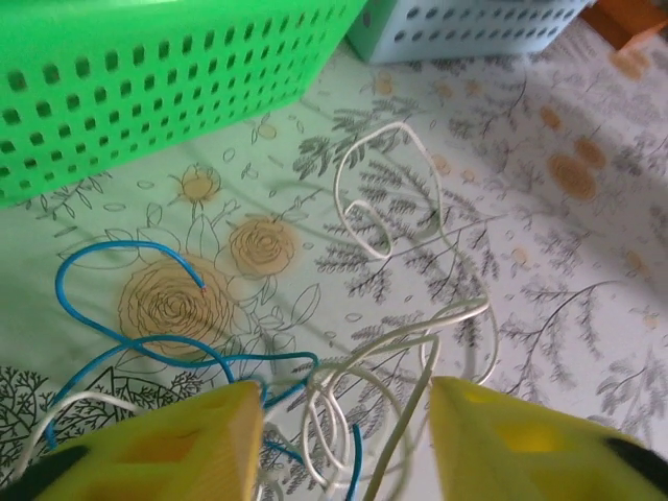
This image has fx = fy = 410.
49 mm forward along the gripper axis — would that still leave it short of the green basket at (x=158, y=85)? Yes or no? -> yes
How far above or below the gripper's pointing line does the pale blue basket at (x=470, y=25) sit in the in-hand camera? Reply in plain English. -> Shift 89 mm up to line up.
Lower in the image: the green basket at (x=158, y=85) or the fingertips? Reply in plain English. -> In the image, the fingertips appear lower than the green basket at (x=158, y=85).
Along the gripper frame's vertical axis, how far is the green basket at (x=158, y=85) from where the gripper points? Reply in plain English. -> Shift 64 mm up.
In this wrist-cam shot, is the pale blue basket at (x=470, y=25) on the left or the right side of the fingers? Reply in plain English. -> Right, judging by the image.
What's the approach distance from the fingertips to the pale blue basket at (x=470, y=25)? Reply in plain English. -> About 226 mm.
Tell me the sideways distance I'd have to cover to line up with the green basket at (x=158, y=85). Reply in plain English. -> It comes to 58 mm to the left.
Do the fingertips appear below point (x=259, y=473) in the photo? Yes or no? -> No.
